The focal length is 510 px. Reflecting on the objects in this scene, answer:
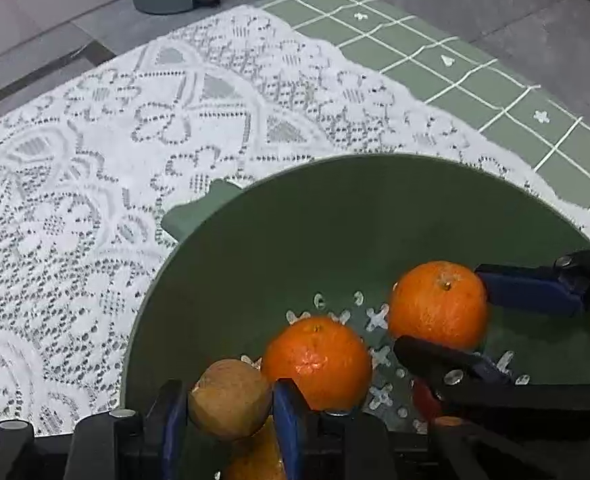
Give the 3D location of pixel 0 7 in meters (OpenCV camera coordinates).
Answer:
(-0.788, -0.663, 1.114)

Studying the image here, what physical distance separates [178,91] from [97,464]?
13.47 inches

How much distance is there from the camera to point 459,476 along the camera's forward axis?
76mm

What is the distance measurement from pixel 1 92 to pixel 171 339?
1.229m

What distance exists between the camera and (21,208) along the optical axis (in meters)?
0.301

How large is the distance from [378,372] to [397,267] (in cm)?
5.3

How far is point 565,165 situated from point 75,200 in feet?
1.149

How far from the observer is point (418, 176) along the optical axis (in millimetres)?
219

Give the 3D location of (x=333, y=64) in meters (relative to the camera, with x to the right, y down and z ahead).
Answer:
(0.034, -0.145, 0.401)

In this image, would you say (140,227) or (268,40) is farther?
(268,40)

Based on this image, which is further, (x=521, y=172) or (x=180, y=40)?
(x=180, y=40)

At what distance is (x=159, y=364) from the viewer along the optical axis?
0.169 metres

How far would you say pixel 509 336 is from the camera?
0.234 m

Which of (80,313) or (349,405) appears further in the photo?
(80,313)

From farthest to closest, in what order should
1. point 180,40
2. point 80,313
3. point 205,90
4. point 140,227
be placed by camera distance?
1. point 180,40
2. point 205,90
3. point 140,227
4. point 80,313

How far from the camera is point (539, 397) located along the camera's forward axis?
12.5cm

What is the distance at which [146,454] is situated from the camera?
3.81 inches

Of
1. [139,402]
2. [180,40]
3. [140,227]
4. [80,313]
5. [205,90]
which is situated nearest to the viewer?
[139,402]

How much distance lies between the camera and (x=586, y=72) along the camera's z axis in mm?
1204

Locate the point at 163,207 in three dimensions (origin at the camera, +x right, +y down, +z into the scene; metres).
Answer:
(-0.081, -0.021, 0.303)

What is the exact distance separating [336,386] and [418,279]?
0.055 metres

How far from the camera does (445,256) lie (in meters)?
0.240

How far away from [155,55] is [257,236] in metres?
0.279
